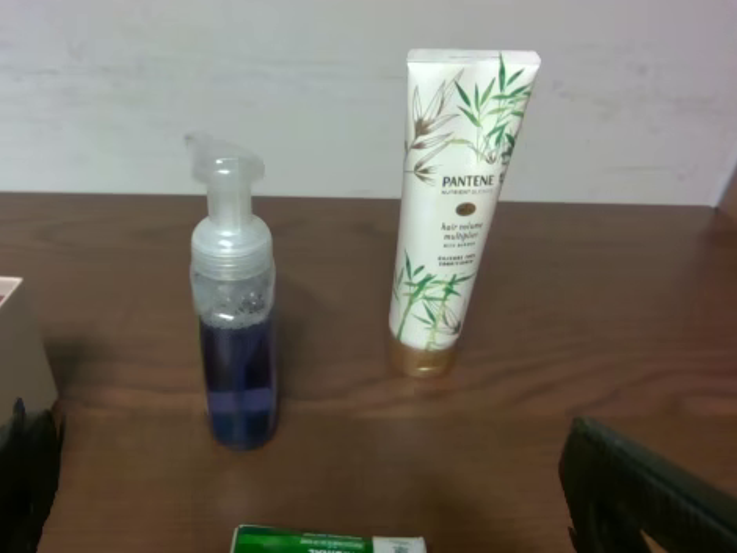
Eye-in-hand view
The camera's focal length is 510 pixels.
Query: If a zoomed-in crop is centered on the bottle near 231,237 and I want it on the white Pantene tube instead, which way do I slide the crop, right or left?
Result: right
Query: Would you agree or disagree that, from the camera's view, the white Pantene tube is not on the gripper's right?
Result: disagree
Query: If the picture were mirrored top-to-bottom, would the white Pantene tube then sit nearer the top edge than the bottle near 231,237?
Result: no
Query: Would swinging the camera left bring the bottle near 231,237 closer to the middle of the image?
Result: yes
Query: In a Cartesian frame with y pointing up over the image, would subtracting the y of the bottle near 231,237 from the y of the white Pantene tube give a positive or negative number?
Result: positive
